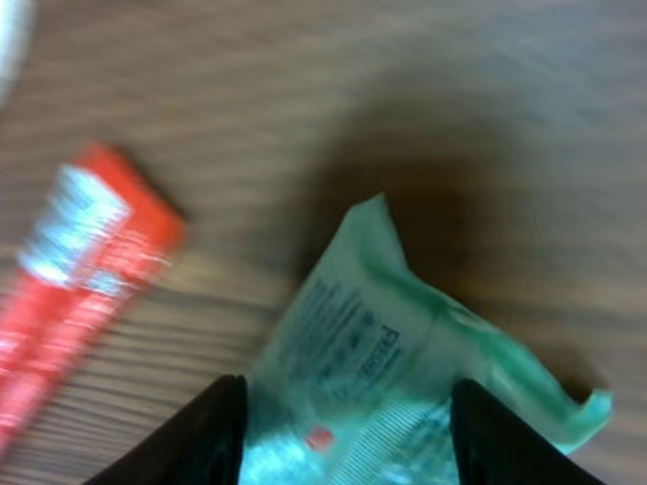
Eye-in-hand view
Between pixel (436, 177) and pixel (228, 287), which is nearer the lens?
Answer: pixel (436, 177)
How far would I have to move to get from pixel (77, 249) to pixel (103, 58) in a straight line (centimetres)?
Answer: 5 centimetres
Determine whether pixel (77, 249) or pixel (375, 160) is closer to the camera.
Answer: pixel (375, 160)
Distance of pixel (103, 58) from the lens (centimetres)?
Answer: 12 centimetres
How far is pixel (639, 422) from where the picture was taken (centimetres)?
Answer: 10 centimetres
Tell me if pixel (322, 132) is beyond 8 centimetres from the camera.
Answer: yes
